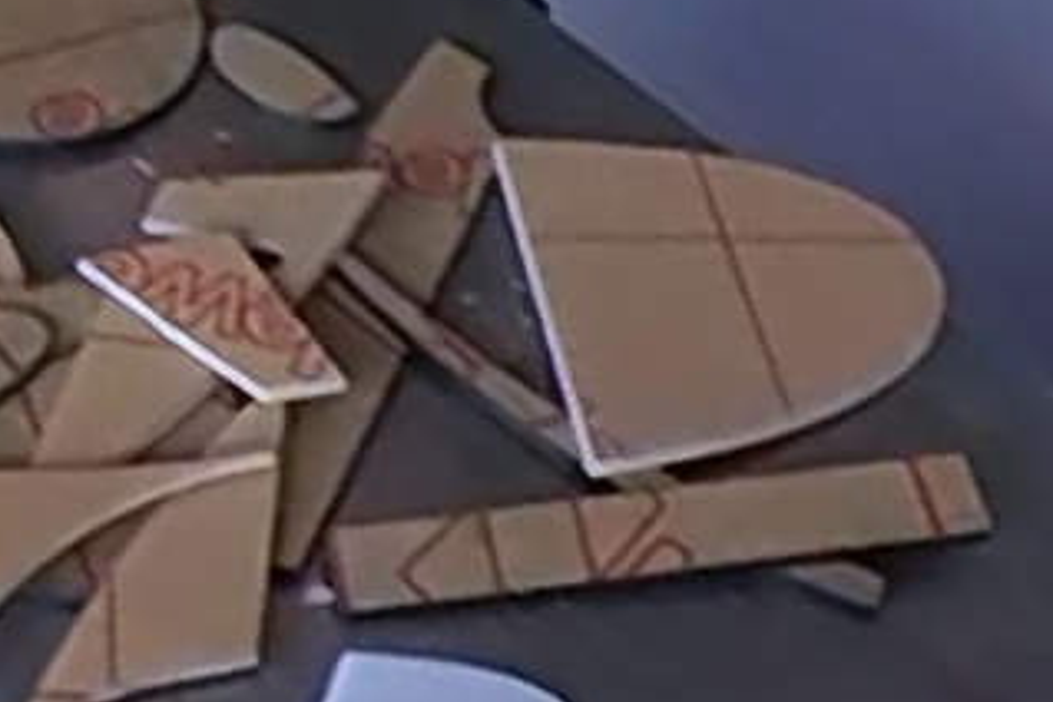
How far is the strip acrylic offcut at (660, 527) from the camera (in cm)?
38.1
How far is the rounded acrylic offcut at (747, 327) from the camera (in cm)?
41.8
